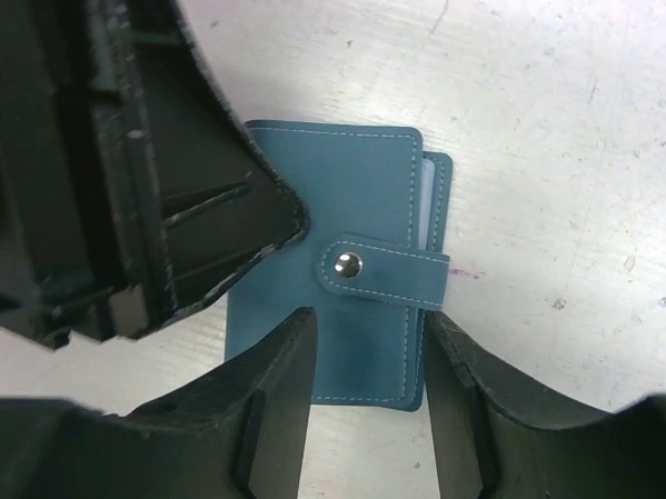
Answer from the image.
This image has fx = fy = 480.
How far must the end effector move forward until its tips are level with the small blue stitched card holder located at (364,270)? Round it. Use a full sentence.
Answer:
Ignoring sideways offset, the small blue stitched card holder located at (364,270) is ahead of the fingertips along the gripper's axis by 0.03 metres.
